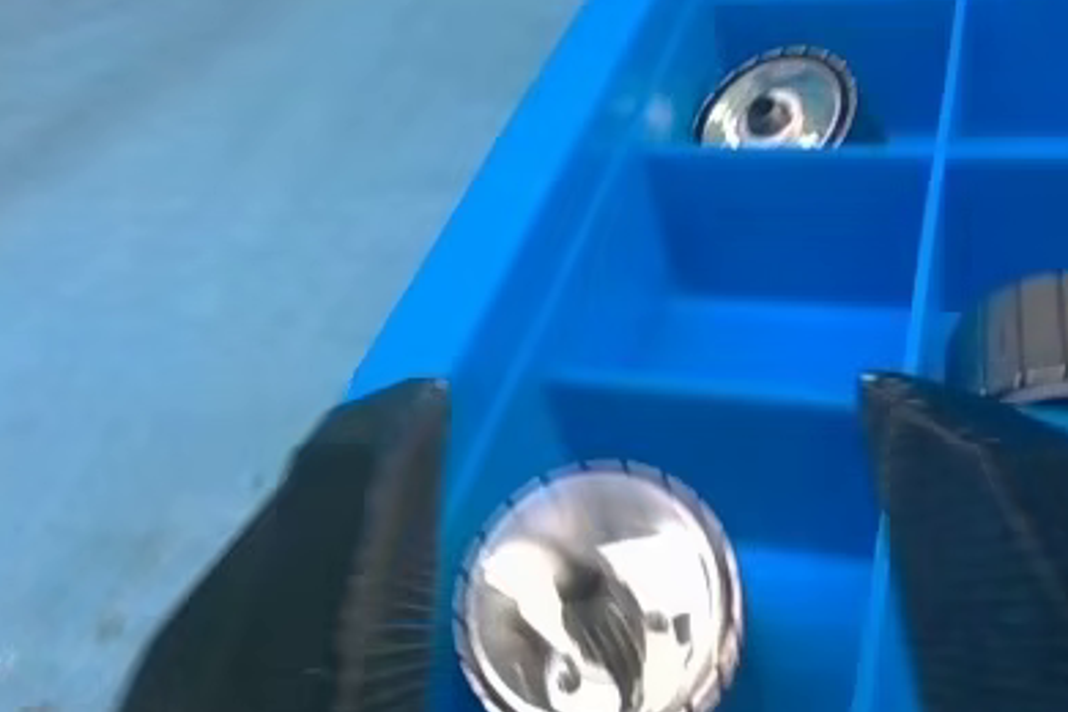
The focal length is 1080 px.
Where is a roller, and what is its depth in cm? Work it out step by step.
Position in the image: (595, 617)
Opposite edges: (461, 583), (739, 645)
Apparent size = sqrt((739 - 461)^2 + (645 - 583)^2) = 285 px
True size ≈ 3.5 cm
Distance = focal length * true size / apparent size = 1080 * 3.5 / 285 = 13.3 cm
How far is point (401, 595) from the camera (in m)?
0.076
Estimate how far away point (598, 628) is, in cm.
13.4
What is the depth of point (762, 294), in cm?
20.7
